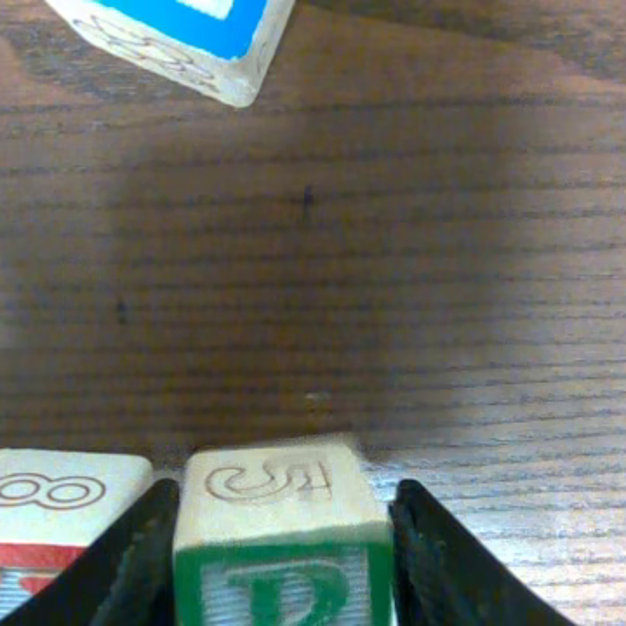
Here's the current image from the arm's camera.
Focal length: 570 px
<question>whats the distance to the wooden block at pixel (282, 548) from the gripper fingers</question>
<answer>2.3 cm.</answer>
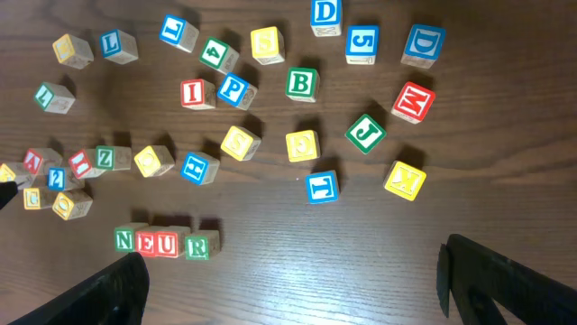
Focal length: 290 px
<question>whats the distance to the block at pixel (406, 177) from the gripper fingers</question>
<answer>22.2 cm.</answer>
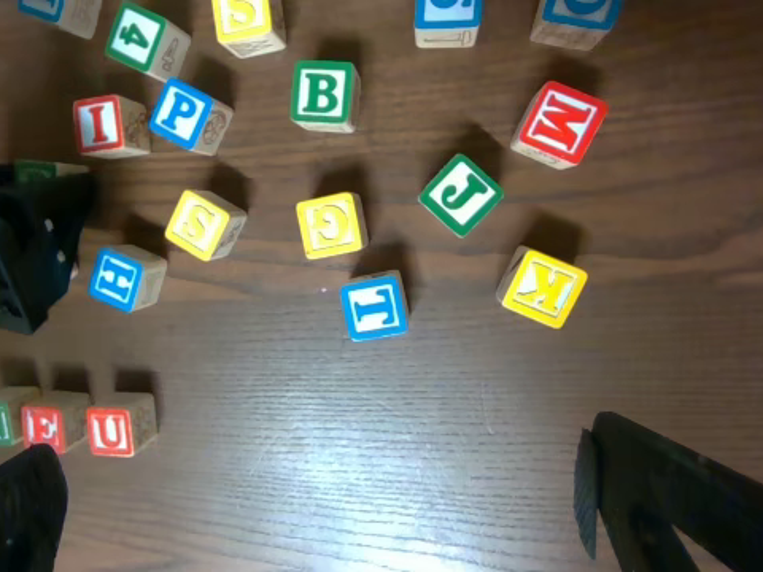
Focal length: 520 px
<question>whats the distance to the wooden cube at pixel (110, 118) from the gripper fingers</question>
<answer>25.5 cm.</answer>
